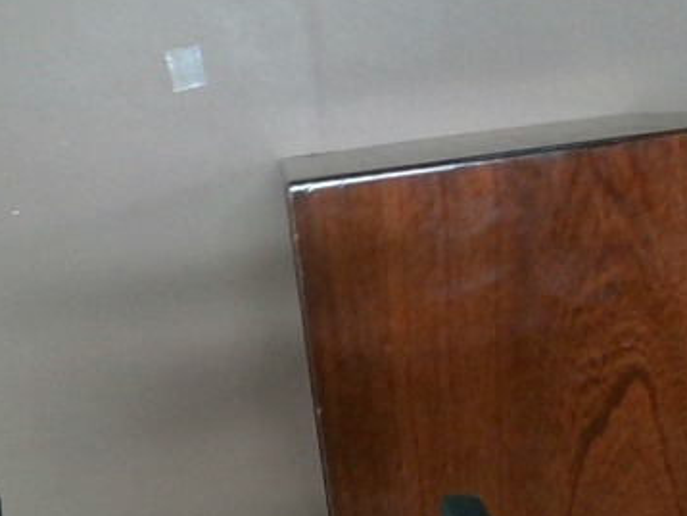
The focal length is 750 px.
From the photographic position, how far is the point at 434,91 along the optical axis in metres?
0.551

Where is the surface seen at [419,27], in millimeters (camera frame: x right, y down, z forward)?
(54, -167, 542)

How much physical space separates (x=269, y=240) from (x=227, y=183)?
0.175ft

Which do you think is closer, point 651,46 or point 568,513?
point 568,513

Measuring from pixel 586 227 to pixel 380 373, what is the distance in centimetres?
11.9

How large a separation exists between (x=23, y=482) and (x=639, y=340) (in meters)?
0.461

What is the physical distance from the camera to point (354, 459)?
1.211ft

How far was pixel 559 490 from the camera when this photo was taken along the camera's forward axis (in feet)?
1.263

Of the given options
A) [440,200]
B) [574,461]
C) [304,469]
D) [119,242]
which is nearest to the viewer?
[440,200]

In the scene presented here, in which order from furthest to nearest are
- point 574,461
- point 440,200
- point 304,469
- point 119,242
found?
point 304,469, point 119,242, point 574,461, point 440,200

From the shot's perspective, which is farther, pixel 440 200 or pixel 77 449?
pixel 77 449

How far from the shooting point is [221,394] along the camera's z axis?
57.3 cm

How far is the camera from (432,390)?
0.367 meters

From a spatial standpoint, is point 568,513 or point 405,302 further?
point 568,513

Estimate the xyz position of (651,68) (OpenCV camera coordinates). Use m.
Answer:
(0.225, -0.140, 0.567)

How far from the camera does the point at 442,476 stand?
0.376 meters

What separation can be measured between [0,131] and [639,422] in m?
0.454

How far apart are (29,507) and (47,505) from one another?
14mm

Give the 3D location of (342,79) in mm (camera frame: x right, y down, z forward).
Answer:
(-2, -130, 542)

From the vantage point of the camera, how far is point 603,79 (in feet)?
1.850

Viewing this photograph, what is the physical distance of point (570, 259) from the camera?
36.4 centimetres

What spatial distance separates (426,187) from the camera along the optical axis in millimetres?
350

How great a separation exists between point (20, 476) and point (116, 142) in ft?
0.901
